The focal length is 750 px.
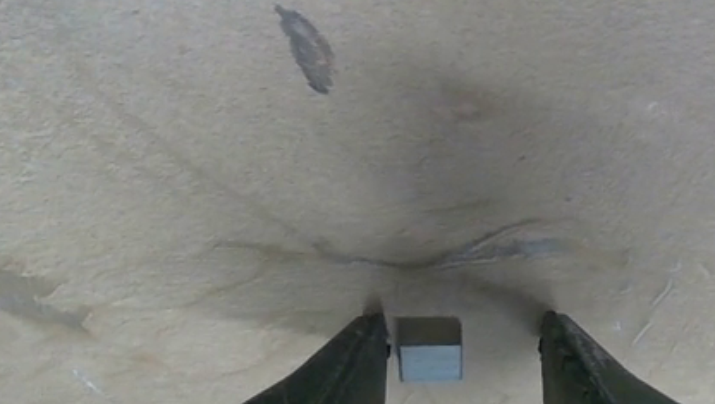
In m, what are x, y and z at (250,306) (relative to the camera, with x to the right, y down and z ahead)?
(-0.020, 0.021, 0.150)

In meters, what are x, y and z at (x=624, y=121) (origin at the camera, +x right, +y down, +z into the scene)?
(0.045, -0.014, 0.121)

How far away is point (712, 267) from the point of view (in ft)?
0.445

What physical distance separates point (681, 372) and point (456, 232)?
6.2 cm

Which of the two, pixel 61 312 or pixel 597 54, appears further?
pixel 61 312

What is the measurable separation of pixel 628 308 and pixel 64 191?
10.7 centimetres

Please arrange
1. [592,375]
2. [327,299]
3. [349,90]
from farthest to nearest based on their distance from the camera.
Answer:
[327,299]
[349,90]
[592,375]

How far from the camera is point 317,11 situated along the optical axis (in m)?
0.115

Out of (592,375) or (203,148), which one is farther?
(203,148)

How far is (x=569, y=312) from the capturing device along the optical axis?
0.145m

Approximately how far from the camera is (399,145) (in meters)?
0.127

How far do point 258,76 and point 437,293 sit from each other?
5.3 cm

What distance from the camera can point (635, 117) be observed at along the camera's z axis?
4.72 inches

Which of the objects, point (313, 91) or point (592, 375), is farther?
point (313, 91)

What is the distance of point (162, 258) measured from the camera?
144 mm

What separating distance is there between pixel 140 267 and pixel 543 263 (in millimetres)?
76

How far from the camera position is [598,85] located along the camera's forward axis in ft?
0.385

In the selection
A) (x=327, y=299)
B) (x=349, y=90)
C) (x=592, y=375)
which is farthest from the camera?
(x=327, y=299)

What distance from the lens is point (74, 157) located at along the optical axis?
5.25 inches

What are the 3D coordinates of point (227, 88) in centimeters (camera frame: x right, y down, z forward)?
(-2.0, -1.8, 12.4)

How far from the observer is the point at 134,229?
0.463 feet

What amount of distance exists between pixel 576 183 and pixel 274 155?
0.172 ft

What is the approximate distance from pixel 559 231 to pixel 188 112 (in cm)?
6.7
